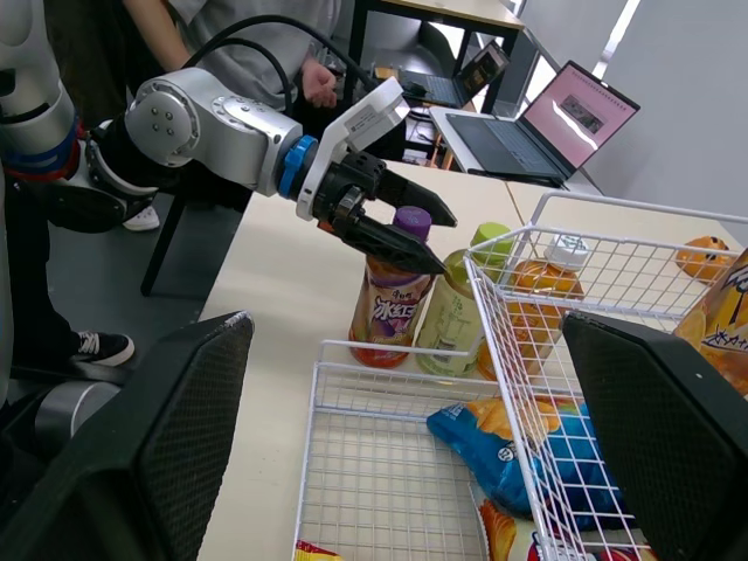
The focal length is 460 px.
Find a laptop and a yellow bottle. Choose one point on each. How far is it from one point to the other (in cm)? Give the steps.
Laptop: pixel (541, 146), depth ≈ 120.9 cm
Yellow bottle: pixel (450, 327), depth ≈ 39.4 cm
Gap in the image plane ≈ 55.3 cm
Depth gap = 120.9 − 39.4 = 81.5 cm
Straight-line distance = √(gap in the image plane² + depth gap²) = √(55.3² + 81.5²) = 98.5 cm
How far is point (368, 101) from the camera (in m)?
0.307
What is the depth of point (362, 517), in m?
0.329
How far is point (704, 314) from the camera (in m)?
0.257
